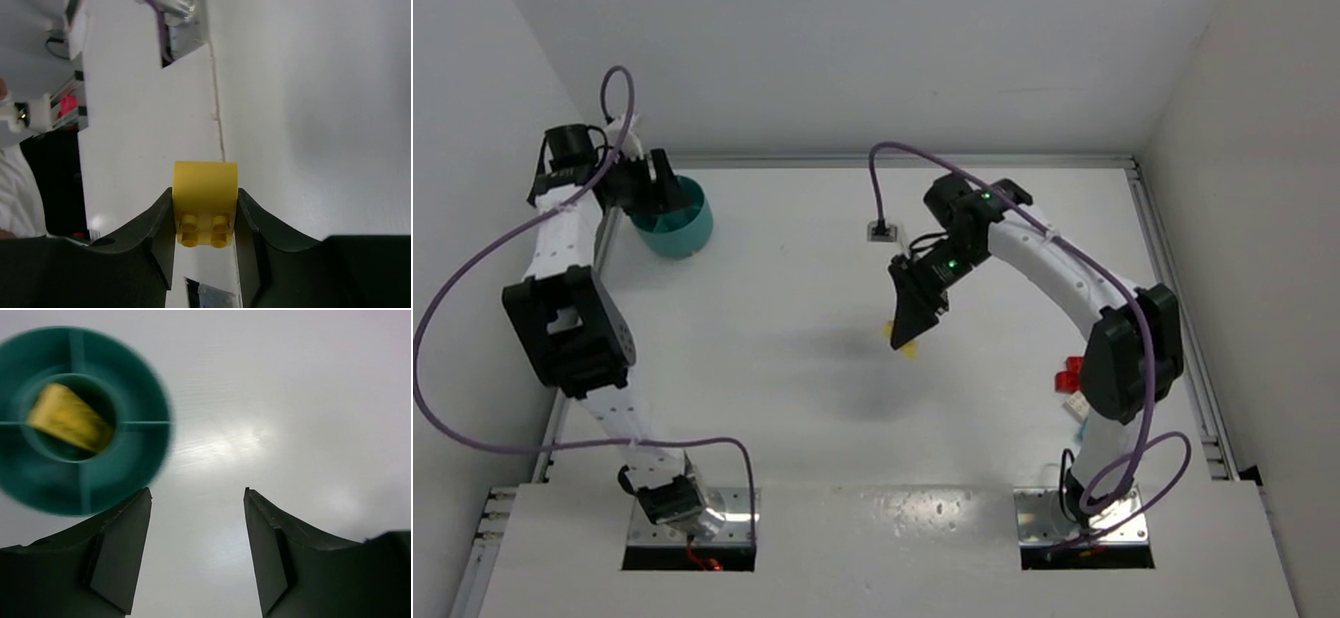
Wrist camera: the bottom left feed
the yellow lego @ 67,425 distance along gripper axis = 62 mm
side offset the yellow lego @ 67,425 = 98 mm to the left
